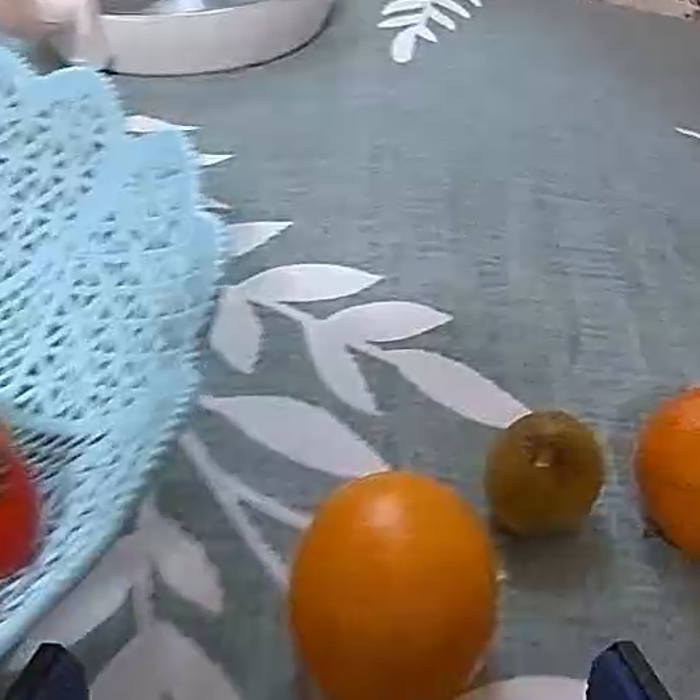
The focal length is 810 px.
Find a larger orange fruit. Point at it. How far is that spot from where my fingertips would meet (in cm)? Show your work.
Where the fingertips would meet: pixel (328, 658), depth ≈ 13.1 cm
Larger orange fruit: pixel (393, 585), depth ≈ 12.8 cm
Ahead = object depth - fingertip depth = 12.8 - 13.1 = -0.3 cm
Right of the fingertips ≈ 1.0 cm
Down from the fingertips ≈ -1.3 cm
Distance = √(ahead² + right² + down²) = √((-0.3)² + 1.0² + (-1.3)²) = 1.7 cm
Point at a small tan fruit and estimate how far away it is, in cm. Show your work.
Location: (546, 466)
Edge pixels: (546, 411), (546, 533)
Size in pixels = 533 - 411 = 122 px
Real size ≈ 2.5 cm
Depth = focal length · real size / size in pixels = 810 · 2.5 / 122 = 16.6 cm
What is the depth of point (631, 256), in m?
0.242
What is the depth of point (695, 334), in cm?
21.9
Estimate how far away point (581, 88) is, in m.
0.329
